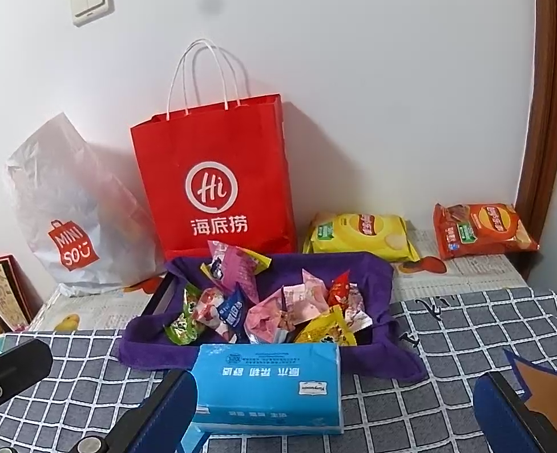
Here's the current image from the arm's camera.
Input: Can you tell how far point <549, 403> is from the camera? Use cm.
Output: 26.2
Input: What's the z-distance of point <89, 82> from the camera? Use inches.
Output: 21.6
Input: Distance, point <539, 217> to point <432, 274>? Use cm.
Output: 28.4
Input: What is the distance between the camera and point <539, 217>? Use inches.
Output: 21.8
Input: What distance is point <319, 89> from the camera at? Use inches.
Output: 21.6
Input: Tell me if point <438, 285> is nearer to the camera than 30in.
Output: Yes
